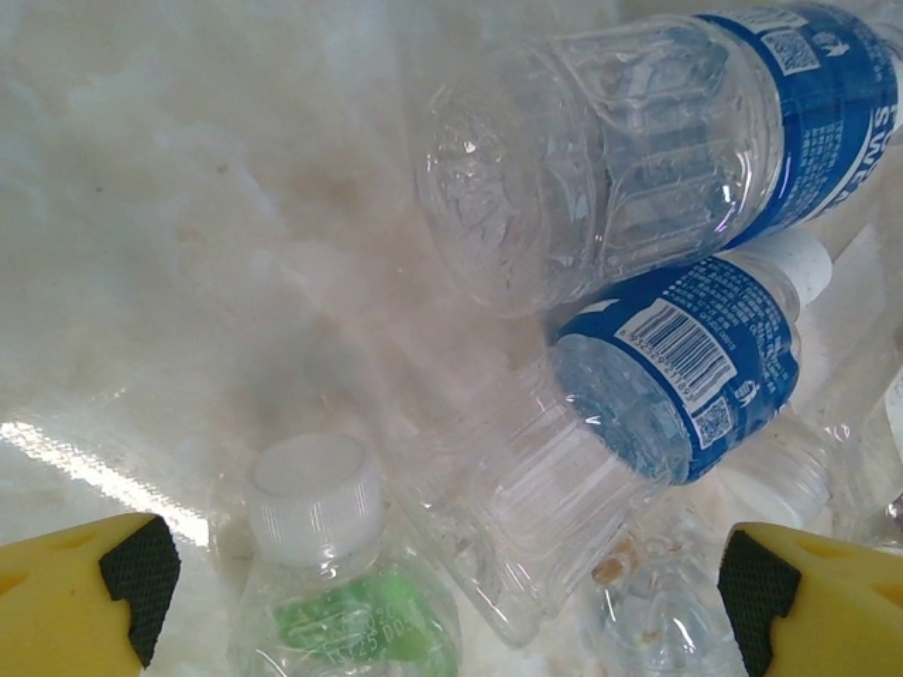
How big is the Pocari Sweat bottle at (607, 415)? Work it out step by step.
True span ≈ 16.6 cm
Endpoints: (446, 562), (807, 234)
Span in pixels = √((807 − 446)² + (562 − 234)²) = 488 px
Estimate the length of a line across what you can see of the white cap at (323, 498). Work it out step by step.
True span ≈ 3.1 cm
Endpoints: (247, 504), (380, 494)
Span in pixels = √((380 − 247)² + (504 − 494)²) = 133 px
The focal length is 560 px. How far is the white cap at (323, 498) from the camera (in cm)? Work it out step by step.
Distance from the camera = focal length × true span ÷ span in pixels = 560 × 3.1 ÷ 133 = 13.1 cm
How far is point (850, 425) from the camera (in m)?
0.207
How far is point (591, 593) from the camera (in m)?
0.238
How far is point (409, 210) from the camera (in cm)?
15.9
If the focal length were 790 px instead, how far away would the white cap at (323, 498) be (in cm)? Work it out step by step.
Distance from the camera = focal length × true span ÷ span in pixels = 790 × 3.1 ÷ 133 = 18.4 cm
